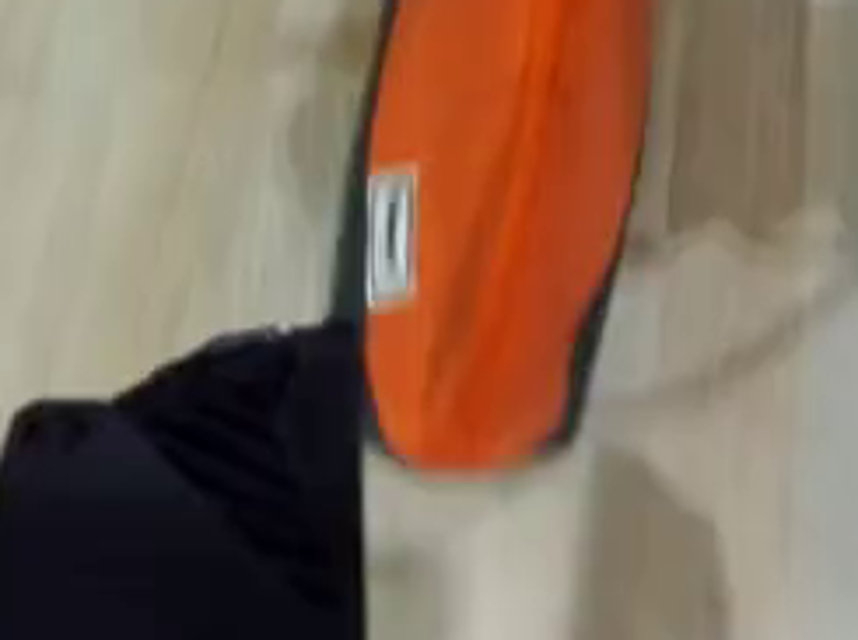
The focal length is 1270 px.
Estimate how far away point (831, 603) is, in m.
0.380
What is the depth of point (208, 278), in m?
0.397
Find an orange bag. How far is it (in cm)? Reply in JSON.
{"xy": [492, 190], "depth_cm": 31.9}
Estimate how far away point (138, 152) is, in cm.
41.0
